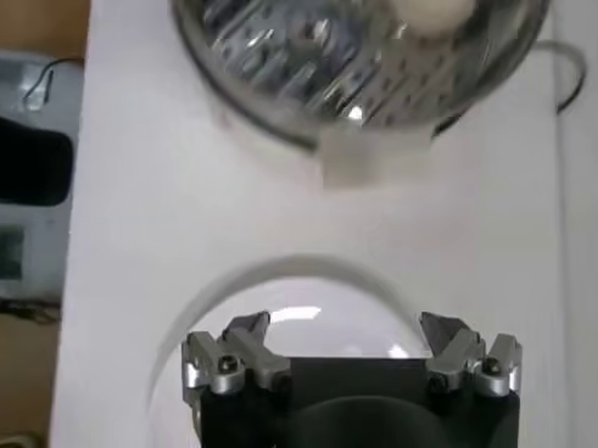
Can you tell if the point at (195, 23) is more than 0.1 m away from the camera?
Yes

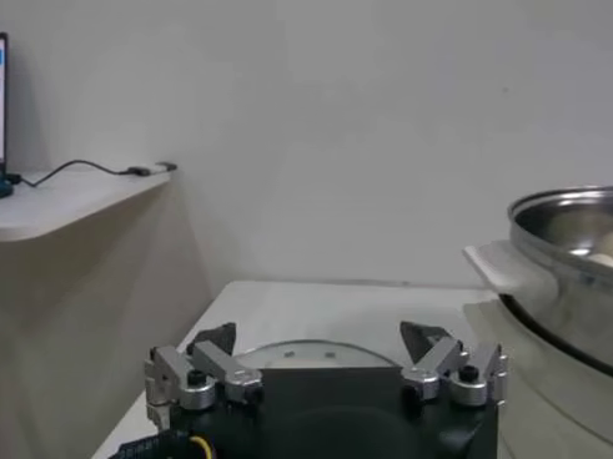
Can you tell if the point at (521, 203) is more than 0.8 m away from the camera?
No

